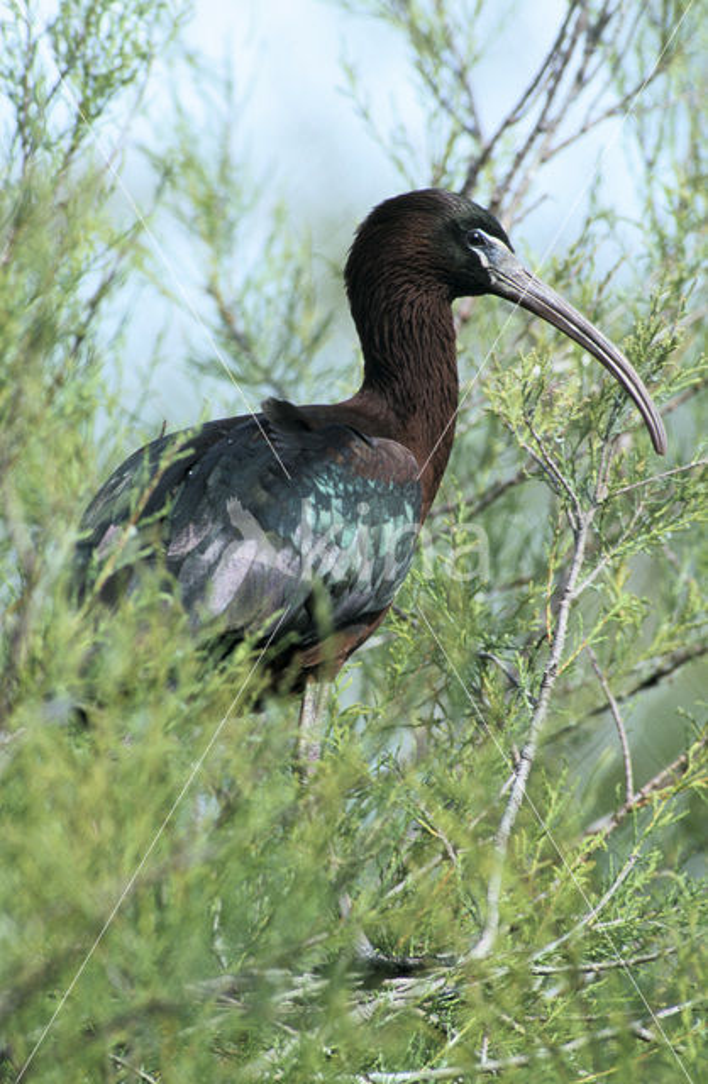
The actual distance between the twig at (532,741) and the bird at (326,468) is close to 8.9 inches.
Measured from the camera, the farther of the bird and the twig at (532,741) is the bird.
